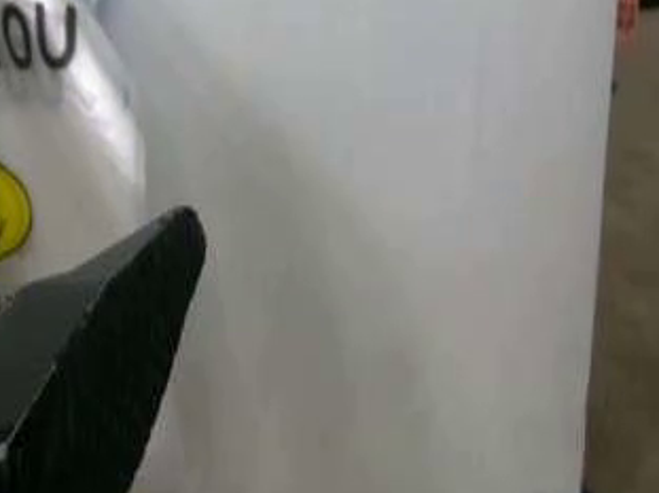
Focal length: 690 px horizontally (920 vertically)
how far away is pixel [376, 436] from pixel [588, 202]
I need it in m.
~0.265 m
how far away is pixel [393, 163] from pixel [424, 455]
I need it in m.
~0.233 m
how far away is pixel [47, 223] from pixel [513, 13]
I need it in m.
~0.379 m
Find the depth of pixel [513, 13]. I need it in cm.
~56.7 cm
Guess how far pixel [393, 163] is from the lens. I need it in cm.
~59.6 cm
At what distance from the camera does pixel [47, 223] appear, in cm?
~50.4 cm
